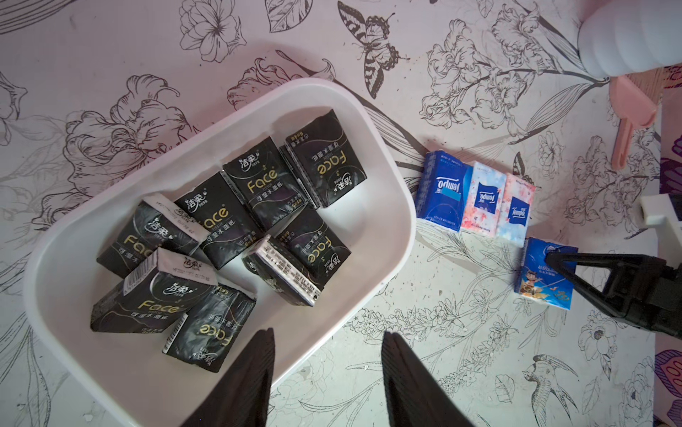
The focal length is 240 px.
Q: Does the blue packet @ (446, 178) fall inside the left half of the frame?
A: No
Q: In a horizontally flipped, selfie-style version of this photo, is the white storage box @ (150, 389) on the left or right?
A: Right
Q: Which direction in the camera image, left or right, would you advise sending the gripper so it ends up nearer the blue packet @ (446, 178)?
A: Right
